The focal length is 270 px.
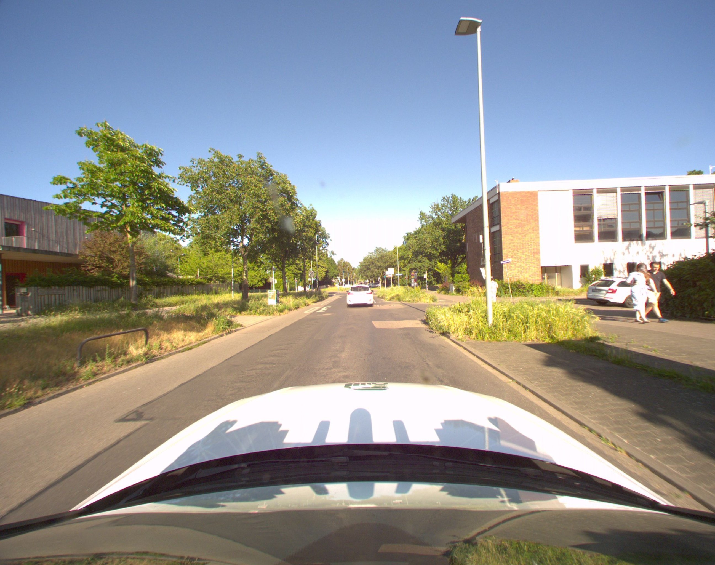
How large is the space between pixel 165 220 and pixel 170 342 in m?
5.08

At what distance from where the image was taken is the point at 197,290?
27037 mm

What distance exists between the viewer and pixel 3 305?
17254mm

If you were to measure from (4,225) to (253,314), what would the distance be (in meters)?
18.4

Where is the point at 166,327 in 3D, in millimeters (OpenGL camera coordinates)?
(-5950, -1384, -8115)

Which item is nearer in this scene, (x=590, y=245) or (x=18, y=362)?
(x=18, y=362)

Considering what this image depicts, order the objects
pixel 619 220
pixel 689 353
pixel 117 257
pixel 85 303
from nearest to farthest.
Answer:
1. pixel 689 353
2. pixel 85 303
3. pixel 117 257
4. pixel 619 220

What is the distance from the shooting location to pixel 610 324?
23.9 ft

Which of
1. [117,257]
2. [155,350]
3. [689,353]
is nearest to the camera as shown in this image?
[689,353]

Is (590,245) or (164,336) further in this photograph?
(590,245)

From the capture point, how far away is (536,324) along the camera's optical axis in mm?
6416

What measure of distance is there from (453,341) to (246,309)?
11.8 m

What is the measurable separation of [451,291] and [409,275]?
50.6 metres

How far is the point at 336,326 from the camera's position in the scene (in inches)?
366

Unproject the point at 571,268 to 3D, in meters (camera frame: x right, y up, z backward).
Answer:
(19.72, 1.12, -25.17)

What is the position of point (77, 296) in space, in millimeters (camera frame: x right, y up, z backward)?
(-16742, -889, -15738)

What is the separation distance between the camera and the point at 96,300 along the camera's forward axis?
1679 cm

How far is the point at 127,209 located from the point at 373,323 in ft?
27.9

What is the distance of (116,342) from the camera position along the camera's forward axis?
6249 mm

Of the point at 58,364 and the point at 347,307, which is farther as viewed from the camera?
the point at 347,307

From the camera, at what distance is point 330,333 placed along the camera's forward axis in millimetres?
8074

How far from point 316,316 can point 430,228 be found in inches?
1388

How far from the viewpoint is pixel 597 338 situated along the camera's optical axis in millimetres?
5483
